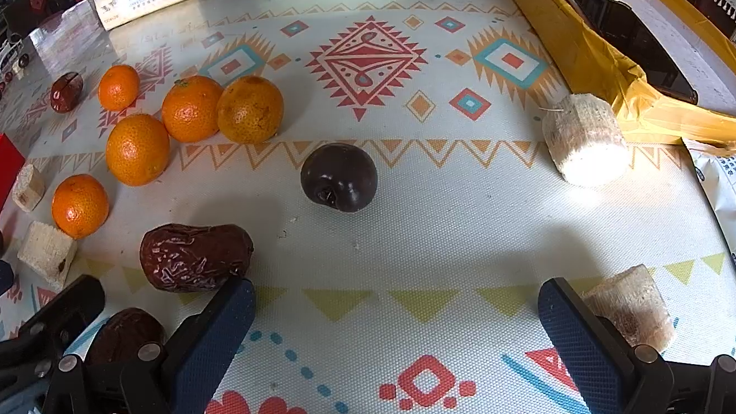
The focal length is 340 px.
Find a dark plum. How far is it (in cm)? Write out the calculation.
Pixel: (338, 177)
Edge pixels: (303, 163), (377, 188)
Size in the image = √((377 - 303)² + (188 - 163)²) = 78 px
Actual size ≈ 3.0 cm
Depth = focal length · actual size / size in the image = 340 · 3.0 / 78 = 13.1 cm
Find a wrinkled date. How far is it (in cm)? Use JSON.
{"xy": [196, 255], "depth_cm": 9.9}
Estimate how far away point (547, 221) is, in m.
0.133
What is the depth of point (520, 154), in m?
0.154
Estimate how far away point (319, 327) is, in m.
0.109
